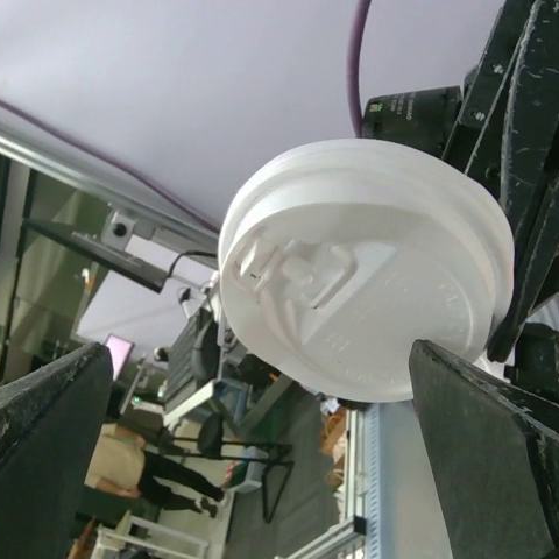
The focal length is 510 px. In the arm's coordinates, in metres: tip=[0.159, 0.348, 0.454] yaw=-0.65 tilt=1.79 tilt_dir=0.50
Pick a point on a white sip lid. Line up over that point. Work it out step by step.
White sip lid: at (367, 239)
Spot straight below the gripper: (341, 390)
Error right in the picture ≈ 0.045 m
Error up in the picture ≈ -0.007 m, ignoring height (the point only appears above the landing spot because of the viewpoint)
Picture right, in the arm's axes = (cos(yaw), sin(yaw)) = (cos(-0.65), sin(-0.65)) = (0.796, -0.605)
Picture up, in the arm's axes = (-sin(yaw), cos(yaw)) = (0.605, 0.796)
Move = error right × picture right + error up × picture up = 0.045 × (0.796, -0.605) + (-0.007) × (0.605, 0.796) = (0.032, -0.033) m
Goal = tip + move = (0.159, 0.348) + (0.032, -0.033) = (0.191, 0.315) m
Length of the move = √(0.032² + (-0.033)²) = 0.046 m
Lined up before moving (within 0.02 m)? 0.046 ≥ 0.02, so no
